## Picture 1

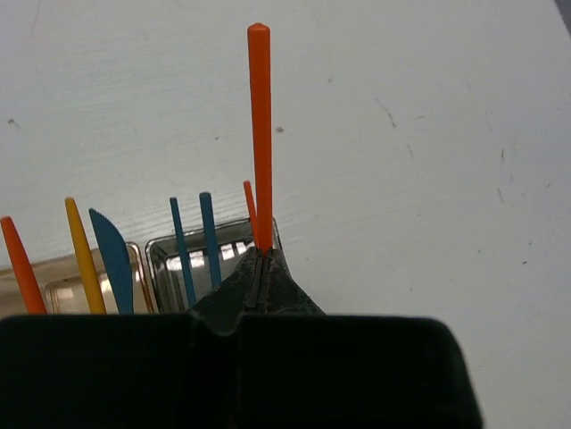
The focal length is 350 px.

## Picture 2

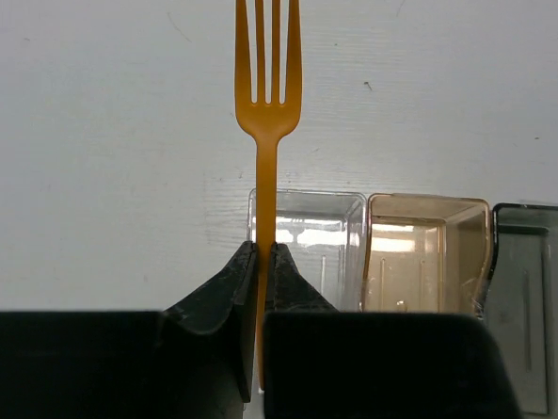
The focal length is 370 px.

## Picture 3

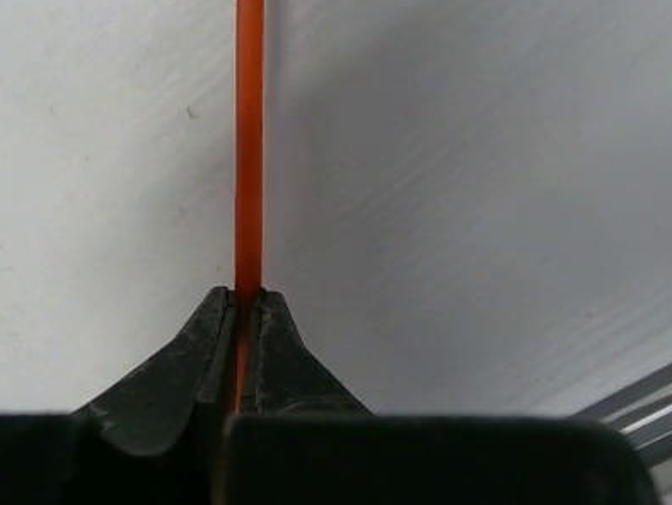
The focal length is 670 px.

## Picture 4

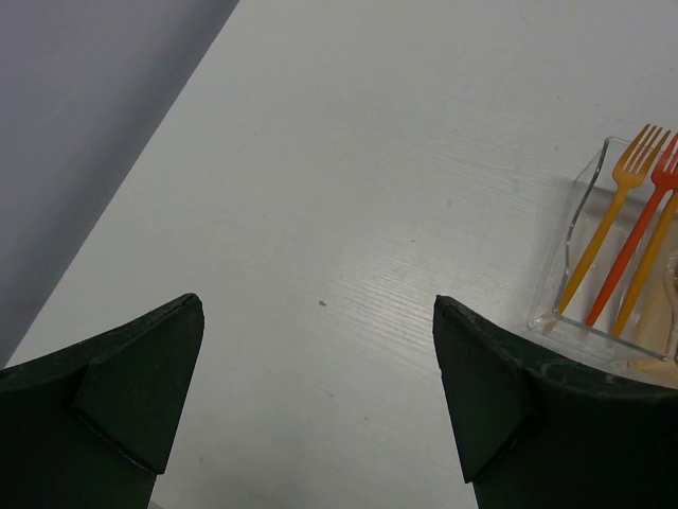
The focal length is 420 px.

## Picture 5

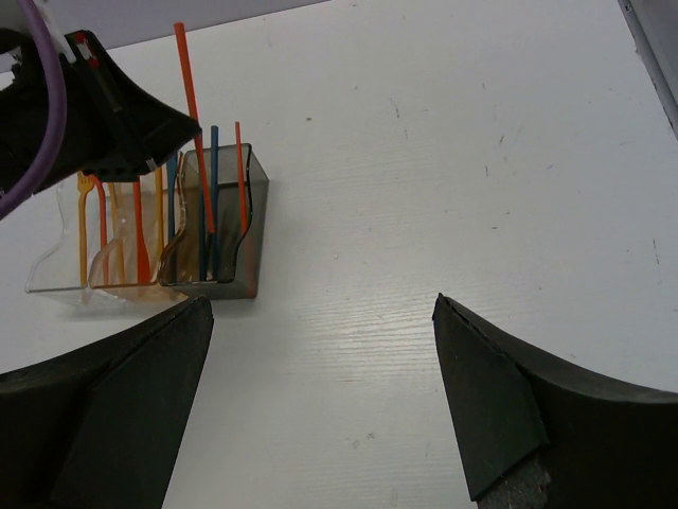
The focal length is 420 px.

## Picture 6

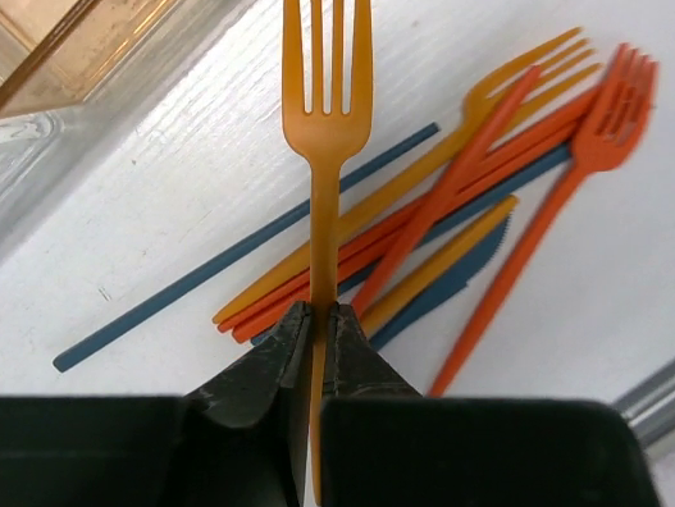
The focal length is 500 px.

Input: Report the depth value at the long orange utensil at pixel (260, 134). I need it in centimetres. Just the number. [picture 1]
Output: 12.6
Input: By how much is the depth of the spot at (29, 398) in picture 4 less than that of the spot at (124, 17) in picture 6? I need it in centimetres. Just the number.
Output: 8.1
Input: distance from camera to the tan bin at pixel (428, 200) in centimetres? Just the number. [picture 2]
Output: 25.0
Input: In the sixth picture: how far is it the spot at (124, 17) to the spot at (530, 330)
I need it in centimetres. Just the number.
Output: 20.0
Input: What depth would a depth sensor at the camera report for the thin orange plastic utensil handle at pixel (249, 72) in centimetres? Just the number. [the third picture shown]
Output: 13.2
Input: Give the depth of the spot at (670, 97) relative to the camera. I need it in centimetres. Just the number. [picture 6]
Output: 19.6
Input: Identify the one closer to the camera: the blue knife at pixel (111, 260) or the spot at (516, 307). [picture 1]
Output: blue knife at pixel (111, 260)
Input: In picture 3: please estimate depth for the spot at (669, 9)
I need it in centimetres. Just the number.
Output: 13.8
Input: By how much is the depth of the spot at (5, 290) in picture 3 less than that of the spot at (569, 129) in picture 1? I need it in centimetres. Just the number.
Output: 21.7
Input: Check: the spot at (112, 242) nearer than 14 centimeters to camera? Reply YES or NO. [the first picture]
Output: NO.
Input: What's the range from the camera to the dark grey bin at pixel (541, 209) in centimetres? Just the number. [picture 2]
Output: 24.1
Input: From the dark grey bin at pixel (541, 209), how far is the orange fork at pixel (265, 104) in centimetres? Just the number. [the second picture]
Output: 21.2
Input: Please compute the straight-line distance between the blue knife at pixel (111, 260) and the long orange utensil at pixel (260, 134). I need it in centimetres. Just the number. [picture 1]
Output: 12.7
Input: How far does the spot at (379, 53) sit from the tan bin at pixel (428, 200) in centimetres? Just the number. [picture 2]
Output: 16.0
